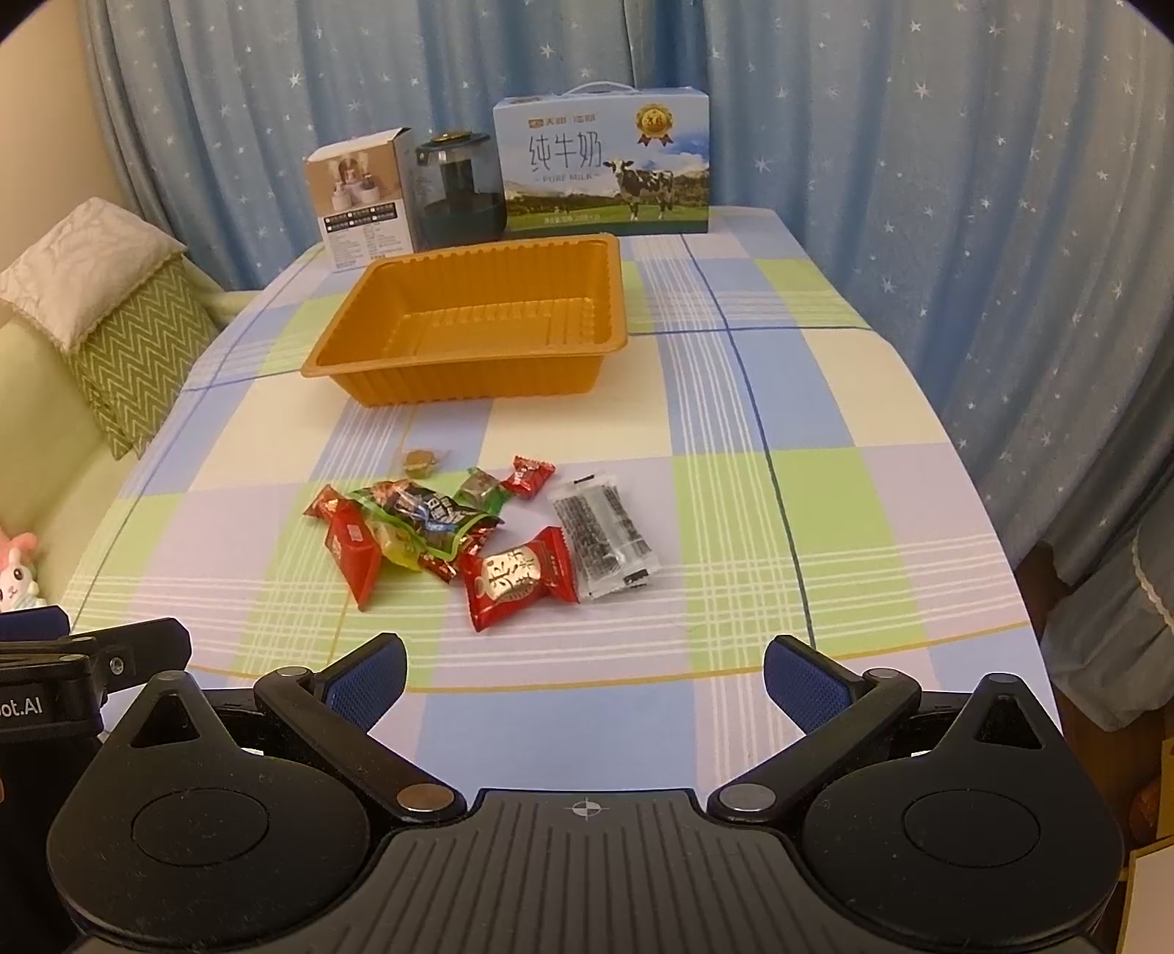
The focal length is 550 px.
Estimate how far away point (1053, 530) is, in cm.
103.3
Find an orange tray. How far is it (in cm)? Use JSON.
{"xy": [499, 319], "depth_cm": 55.2}
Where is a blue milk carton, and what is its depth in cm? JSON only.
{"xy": [601, 157], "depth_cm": 61.4}
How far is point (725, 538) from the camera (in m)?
0.35
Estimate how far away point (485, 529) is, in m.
0.35
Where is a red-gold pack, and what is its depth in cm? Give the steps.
Position in the image: (503, 584)
Opposite edges: (467, 593), (571, 561)
Apparent size = sqrt((571 - 467)^2 + (593 - 561)^2) = 109 px
Physical size: about 6.6 cm
Distance = focal length * physical size / apparent size = 550 * 6.6 / 109 = 33.3 cm
